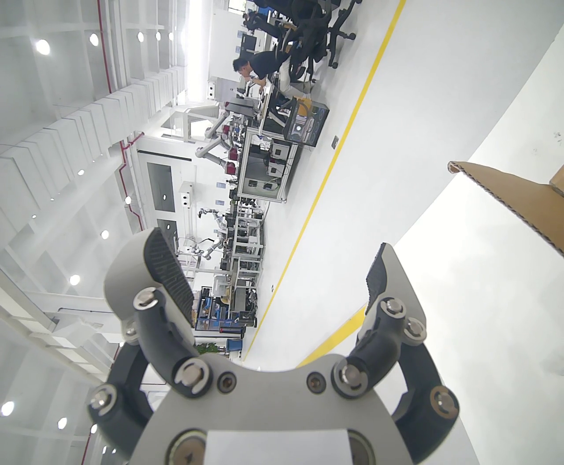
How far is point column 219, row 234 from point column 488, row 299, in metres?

5.45 meters

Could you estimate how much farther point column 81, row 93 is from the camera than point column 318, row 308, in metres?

2.78 meters

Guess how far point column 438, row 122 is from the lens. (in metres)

1.08 meters

